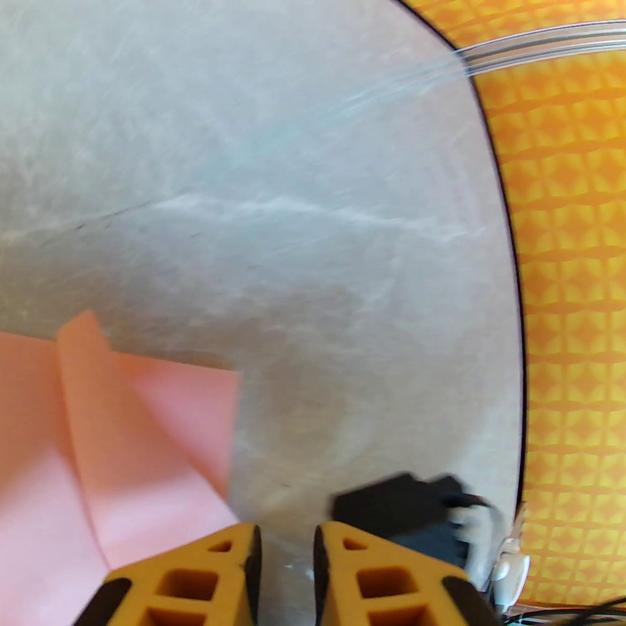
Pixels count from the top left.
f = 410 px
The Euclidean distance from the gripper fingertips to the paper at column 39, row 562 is 7.7 centimeters.
